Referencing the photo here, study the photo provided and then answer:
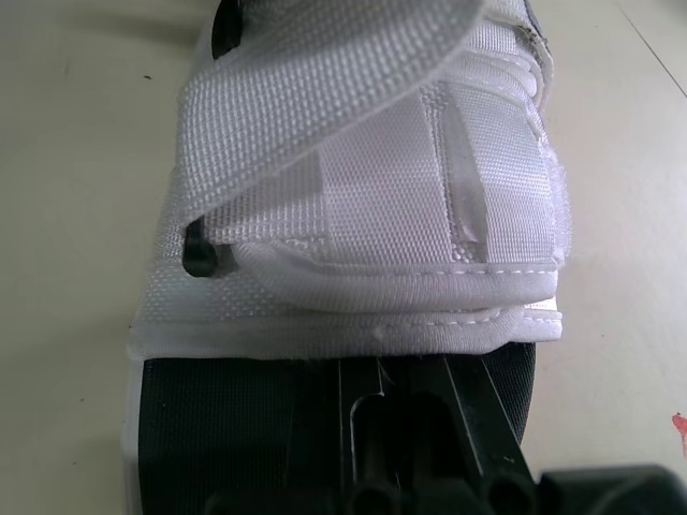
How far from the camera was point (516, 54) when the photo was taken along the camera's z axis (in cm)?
9.9

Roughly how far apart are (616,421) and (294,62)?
15.9 centimetres

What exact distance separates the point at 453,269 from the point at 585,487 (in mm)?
34

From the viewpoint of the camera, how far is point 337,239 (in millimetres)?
67

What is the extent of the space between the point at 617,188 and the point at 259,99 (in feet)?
0.658

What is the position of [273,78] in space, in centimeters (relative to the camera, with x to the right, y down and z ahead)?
(-1.2, -2.9, 6.7)

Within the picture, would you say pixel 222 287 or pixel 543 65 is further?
pixel 543 65

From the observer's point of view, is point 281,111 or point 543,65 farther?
point 543,65

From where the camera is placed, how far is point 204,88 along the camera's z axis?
70 millimetres

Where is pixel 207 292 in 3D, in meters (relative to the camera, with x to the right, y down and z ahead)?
(-0.025, 0.006, 0.076)

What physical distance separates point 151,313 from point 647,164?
244 millimetres

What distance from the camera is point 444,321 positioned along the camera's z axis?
6.9cm

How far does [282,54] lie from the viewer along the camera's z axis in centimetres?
6.7

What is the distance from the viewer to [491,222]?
0.071 metres

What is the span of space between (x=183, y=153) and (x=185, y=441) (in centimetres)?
5.7

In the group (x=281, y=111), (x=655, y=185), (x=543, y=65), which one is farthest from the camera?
(x=655, y=185)

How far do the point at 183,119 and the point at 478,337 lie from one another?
62 mm

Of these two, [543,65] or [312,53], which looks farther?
[543,65]

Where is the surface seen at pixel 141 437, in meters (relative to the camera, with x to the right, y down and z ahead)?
(-0.042, 0.037, 0.086)

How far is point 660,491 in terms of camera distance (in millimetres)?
47

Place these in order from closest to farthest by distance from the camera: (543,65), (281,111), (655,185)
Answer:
(281,111) < (543,65) < (655,185)

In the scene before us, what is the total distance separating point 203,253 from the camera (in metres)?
0.071

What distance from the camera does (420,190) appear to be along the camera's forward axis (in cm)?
7.1
